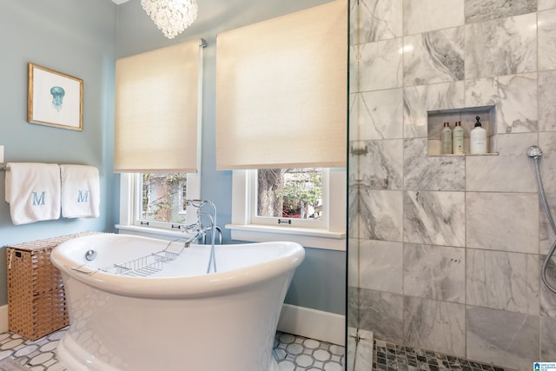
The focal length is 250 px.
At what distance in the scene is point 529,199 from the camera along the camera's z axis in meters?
1.33

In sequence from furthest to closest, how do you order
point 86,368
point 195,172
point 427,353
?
point 195,172, point 427,353, point 86,368

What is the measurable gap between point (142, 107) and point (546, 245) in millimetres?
2832

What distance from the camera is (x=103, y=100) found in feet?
7.35

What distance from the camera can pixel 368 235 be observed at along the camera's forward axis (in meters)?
1.64

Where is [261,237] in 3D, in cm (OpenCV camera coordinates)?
(-12, 37, 179)

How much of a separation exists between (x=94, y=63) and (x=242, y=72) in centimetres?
143

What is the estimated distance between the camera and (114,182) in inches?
88.9

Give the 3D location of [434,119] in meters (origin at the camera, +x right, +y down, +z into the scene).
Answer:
(0.98, -0.41, 1.57)

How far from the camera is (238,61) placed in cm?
183

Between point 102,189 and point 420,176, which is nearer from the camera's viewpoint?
point 420,176

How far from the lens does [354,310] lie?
5.02 feet

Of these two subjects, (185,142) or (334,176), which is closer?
(334,176)

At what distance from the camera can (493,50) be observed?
1.38 meters

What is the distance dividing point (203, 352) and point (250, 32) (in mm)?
1941

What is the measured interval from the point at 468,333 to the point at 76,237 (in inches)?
103

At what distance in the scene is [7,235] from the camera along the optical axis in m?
1.74

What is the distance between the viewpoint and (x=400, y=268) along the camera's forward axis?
5.15ft

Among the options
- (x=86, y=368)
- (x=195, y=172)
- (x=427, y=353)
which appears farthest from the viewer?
(x=195, y=172)

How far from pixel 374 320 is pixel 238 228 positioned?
43.1 inches

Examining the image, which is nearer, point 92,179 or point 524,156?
point 524,156

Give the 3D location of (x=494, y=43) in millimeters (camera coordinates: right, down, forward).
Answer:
(1192, -783, 1376)

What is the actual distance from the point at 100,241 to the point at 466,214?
7.83 ft
